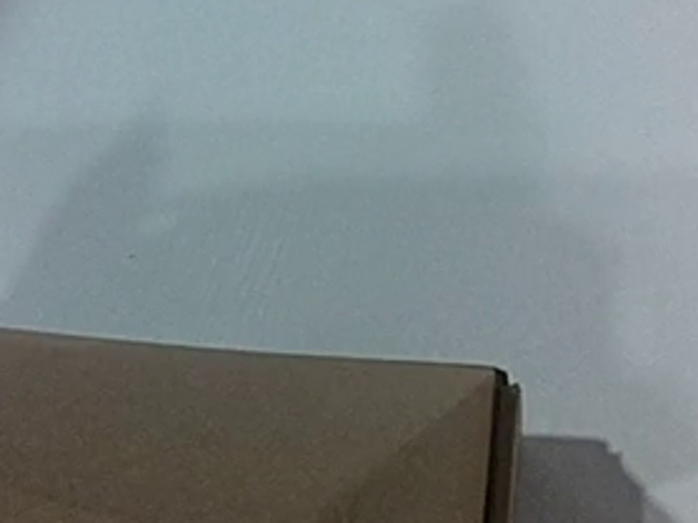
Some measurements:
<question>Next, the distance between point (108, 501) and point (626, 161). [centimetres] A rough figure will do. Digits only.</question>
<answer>28</answer>
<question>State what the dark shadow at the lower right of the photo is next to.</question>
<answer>The dark shadow is next to the right edge of the brown cardboard object.</answer>
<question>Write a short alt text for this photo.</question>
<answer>The corner of a brown cardboard object against a plain pale surface with soft shadows.</answer>
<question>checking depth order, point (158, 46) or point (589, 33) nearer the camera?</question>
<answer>point (589, 33)</answer>
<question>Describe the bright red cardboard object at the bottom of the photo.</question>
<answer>The cardboard object at the bottom is brown rather than bright red, with a straight top edge and a corner toward the right.</answer>
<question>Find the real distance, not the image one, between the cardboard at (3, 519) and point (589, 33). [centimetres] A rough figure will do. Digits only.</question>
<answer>34</answer>
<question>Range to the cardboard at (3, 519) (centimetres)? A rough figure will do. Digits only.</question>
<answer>8</answer>
